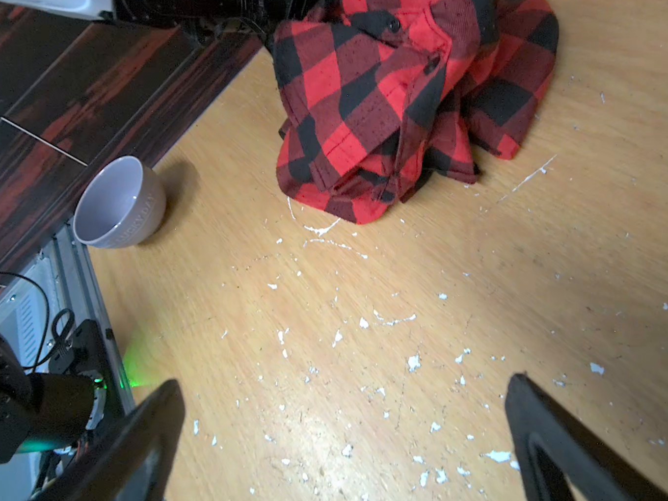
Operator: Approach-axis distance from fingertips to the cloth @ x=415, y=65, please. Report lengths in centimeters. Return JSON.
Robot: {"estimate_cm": 17.6}
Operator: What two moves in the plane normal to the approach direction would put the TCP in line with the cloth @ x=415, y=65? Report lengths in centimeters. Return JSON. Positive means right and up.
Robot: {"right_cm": 5.6, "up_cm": 6.6}
